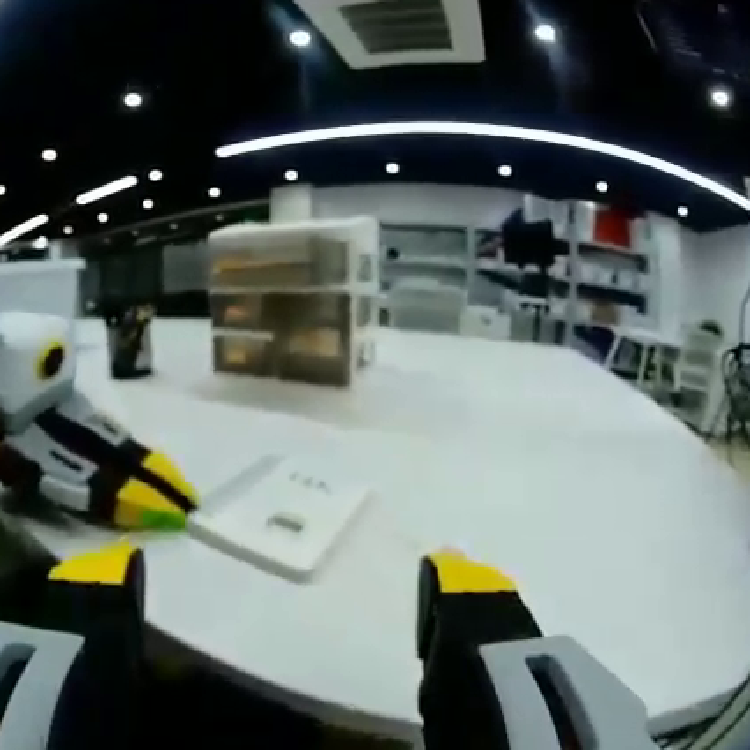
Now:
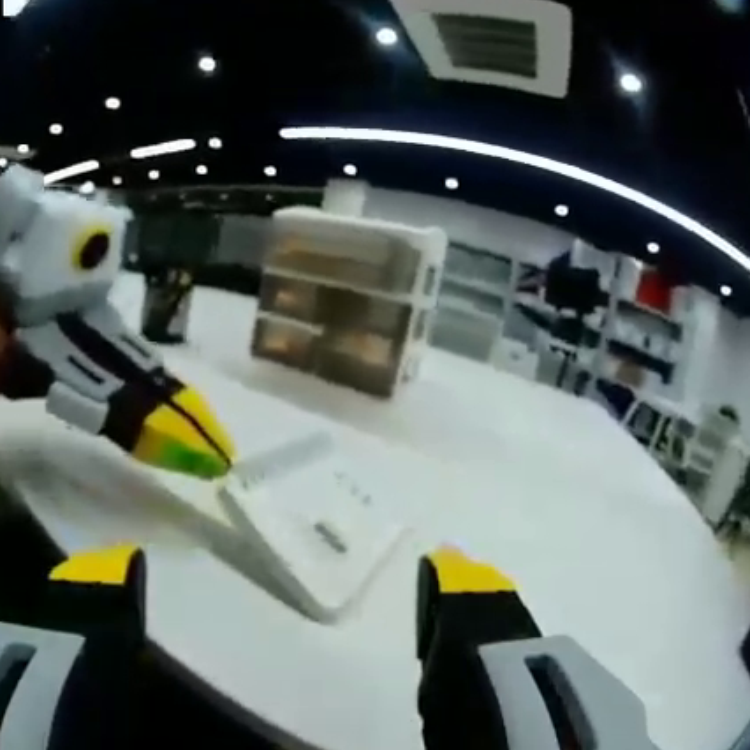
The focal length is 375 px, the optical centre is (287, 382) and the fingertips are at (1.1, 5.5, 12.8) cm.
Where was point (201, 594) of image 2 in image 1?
[197, 588]
